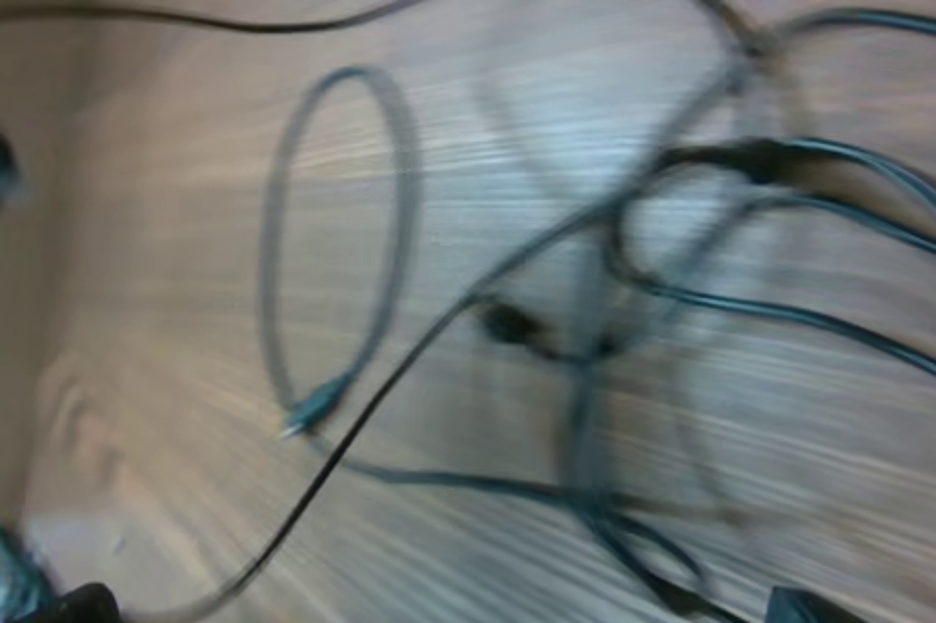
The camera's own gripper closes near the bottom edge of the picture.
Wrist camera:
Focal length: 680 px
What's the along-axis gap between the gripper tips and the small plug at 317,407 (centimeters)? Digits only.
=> 24.7
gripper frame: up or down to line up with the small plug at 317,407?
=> down
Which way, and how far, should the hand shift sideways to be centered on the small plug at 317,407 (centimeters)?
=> left by 7.3
